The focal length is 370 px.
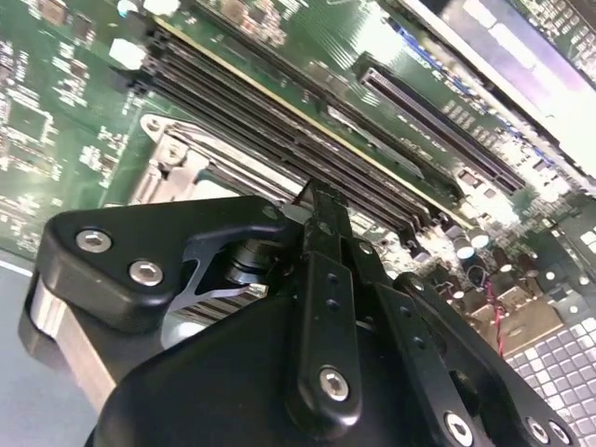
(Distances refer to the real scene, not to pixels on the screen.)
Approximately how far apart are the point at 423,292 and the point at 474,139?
0.261 ft

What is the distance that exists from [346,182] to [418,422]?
0.122m

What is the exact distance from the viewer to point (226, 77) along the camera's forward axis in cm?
14.2

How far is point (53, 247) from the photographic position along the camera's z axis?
0.067m

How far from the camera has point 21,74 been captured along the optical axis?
145 millimetres

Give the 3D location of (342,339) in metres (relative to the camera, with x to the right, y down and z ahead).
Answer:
(0.009, 0.024, 0.076)

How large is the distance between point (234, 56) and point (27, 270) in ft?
0.567

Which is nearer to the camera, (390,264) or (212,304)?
(390,264)

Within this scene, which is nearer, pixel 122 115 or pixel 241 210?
pixel 241 210

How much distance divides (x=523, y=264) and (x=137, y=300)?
0.663 ft

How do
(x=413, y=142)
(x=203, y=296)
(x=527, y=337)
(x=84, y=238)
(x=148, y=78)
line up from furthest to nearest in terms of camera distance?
(x=527, y=337)
(x=413, y=142)
(x=148, y=78)
(x=203, y=296)
(x=84, y=238)

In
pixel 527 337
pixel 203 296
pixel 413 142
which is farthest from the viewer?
pixel 527 337

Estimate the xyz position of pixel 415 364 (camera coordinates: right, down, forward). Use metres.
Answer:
(0.025, 0.030, 0.077)

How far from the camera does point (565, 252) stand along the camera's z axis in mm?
186

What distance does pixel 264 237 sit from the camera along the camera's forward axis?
0.108 metres

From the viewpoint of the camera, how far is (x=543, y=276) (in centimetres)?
19.9

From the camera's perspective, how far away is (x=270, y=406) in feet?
0.205

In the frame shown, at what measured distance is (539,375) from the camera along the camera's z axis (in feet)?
0.840

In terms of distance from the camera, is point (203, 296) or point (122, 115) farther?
point (122, 115)

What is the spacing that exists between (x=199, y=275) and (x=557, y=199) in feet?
0.576

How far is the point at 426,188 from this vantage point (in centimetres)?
16.9

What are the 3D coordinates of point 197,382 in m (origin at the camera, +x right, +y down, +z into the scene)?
(-0.016, 0.027, 0.061)

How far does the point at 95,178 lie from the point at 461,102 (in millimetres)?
168
